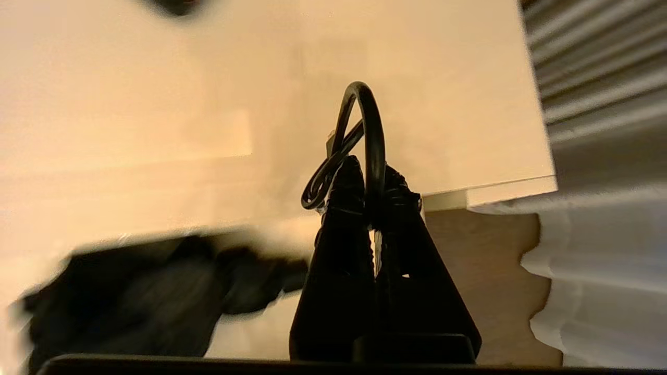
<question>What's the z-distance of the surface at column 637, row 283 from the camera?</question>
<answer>Relative to the camera, the surface at column 637, row 283 sits at a depth of 63.6 cm.</answer>
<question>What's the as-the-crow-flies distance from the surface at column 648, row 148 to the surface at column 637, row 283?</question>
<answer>The estimated distance from the surface at column 637, row 283 to the surface at column 648, row 148 is 30.4 cm.</answer>
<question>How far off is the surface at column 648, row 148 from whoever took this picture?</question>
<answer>The surface at column 648, row 148 sits 49.1 cm from the camera.</answer>
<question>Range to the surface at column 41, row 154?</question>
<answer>The distance between the lens and the surface at column 41, row 154 is 23.2 cm.</answer>
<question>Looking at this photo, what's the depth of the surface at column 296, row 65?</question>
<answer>Measured from the camera, the surface at column 296, row 65 is 30.3 cm away.</answer>
